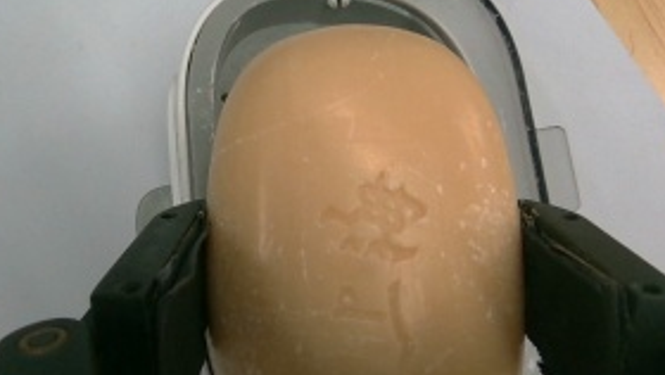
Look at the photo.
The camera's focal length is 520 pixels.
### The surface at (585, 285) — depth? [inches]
About 2.8 inches.

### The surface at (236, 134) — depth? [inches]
About 3.1 inches.

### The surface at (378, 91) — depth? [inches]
About 3.0 inches.

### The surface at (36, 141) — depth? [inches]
About 6.5 inches.

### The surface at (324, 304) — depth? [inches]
About 2.8 inches.

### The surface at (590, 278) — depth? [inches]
About 2.8 inches.

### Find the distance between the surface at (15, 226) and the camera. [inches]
About 6.3 inches.

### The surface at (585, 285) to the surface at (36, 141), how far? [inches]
About 6.5 inches.

